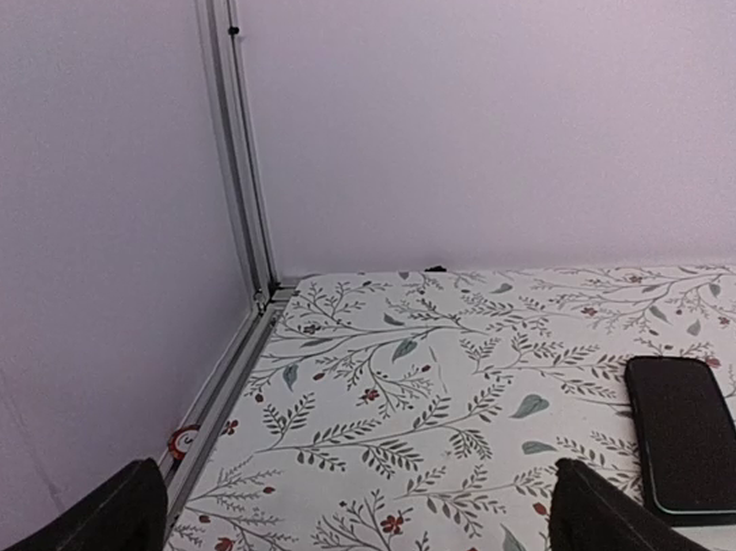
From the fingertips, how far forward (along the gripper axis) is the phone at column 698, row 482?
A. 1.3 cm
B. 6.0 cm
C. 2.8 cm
B. 6.0 cm
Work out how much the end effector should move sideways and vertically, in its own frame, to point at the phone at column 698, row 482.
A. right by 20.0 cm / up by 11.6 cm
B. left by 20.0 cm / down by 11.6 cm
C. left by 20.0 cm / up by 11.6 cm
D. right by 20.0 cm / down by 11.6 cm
D. right by 20.0 cm / down by 11.6 cm
